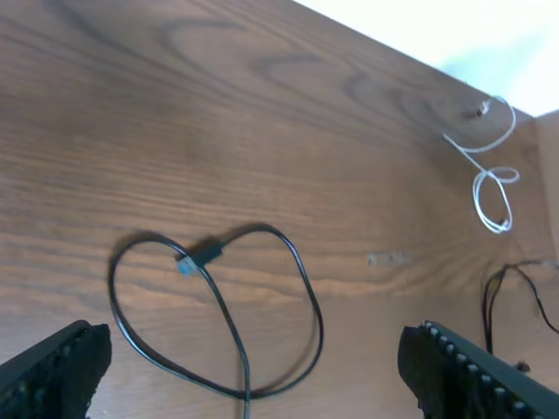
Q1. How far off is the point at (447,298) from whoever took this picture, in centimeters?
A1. 53.4 cm

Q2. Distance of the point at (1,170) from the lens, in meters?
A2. 0.252 m

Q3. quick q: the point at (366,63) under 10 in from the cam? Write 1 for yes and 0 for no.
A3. 0

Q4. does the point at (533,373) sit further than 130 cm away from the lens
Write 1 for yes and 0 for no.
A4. 0

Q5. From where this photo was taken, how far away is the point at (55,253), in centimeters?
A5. 26.3 cm

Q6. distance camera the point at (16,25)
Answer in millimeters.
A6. 272 mm

